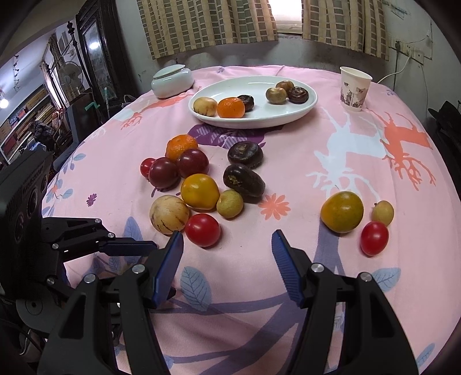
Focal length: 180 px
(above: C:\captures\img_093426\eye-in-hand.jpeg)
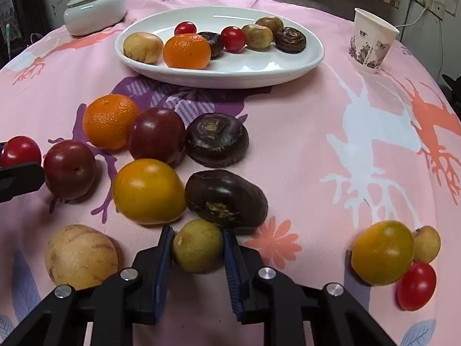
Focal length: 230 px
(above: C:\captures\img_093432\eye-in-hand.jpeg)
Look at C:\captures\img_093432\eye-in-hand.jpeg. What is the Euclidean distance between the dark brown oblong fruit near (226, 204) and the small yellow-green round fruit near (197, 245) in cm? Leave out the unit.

2.4

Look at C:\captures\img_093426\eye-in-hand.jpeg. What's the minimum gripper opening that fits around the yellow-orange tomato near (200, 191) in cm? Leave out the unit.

4.1

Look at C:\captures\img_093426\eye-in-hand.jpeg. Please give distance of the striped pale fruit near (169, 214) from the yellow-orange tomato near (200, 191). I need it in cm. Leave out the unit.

3.8

